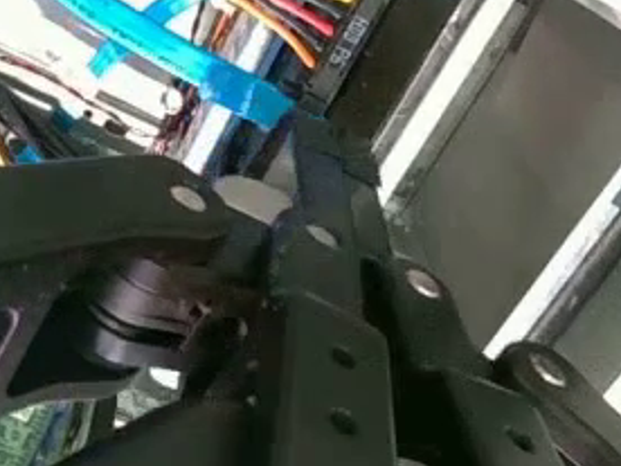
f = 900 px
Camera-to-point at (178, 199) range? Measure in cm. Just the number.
11
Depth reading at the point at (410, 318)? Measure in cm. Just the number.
12
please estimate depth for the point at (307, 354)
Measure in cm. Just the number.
9
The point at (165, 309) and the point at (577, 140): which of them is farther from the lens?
point at (577, 140)
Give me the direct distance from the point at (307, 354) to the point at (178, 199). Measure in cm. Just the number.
3
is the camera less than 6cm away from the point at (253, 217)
No.
